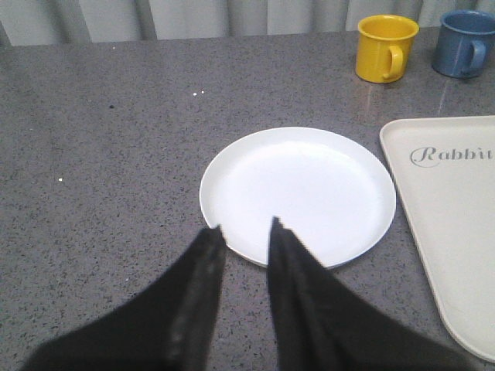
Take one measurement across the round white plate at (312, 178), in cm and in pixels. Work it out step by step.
Physical span ~ 18.3 cm
Edge pixels: (199, 194), (395, 199)
Span in the image = sqrt((395 - 199)**2 + (199 - 194)**2) = 196 px
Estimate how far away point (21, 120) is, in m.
0.518
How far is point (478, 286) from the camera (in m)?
0.296
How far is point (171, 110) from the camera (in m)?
0.512
